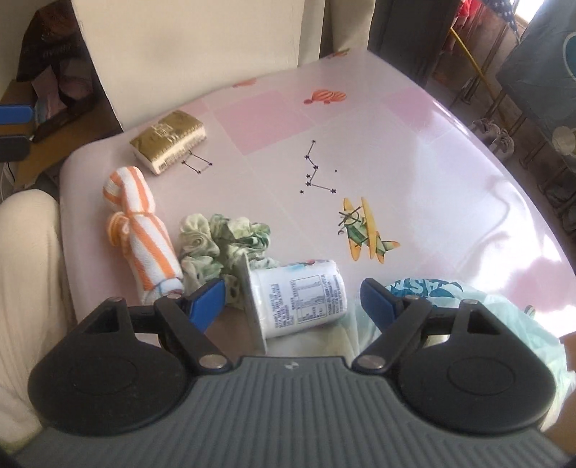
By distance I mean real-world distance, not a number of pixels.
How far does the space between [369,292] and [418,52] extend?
0.705 m

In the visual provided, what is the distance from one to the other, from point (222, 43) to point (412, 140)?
0.277 m

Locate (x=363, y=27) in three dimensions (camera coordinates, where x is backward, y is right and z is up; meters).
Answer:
(-0.345, 0.121, 0.325)

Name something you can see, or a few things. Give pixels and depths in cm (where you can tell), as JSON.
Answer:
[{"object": "orange-and-white striped knotted towel", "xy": [139, 230], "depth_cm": 17.6}, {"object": "tied pale-blue plastic bag", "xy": [514, 324]}, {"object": "white cup", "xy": [299, 297], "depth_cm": 15.9}, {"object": "gold tissue pack", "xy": [169, 140], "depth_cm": 25.8}, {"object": "pink patterned table", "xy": [396, 144], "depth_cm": 30.1}, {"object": "green-white scrunchie", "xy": [220, 241], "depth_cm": 20.1}]

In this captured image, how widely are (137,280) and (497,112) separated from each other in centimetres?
147.6

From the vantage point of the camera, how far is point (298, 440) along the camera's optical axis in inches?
1.35

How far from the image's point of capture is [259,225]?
0.215 meters

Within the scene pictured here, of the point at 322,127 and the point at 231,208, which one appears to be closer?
the point at 231,208

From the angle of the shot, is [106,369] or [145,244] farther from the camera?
[145,244]

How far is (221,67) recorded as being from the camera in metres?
0.321

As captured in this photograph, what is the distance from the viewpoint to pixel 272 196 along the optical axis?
263mm

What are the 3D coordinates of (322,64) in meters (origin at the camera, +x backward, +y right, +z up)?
(-0.382, 0.054, 0.261)

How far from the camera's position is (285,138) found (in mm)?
301

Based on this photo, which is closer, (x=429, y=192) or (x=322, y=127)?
(x=429, y=192)

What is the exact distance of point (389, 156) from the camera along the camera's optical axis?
292 mm

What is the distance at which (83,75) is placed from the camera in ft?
1.260

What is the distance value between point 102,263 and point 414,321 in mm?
267

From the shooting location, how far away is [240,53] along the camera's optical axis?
31.5 centimetres
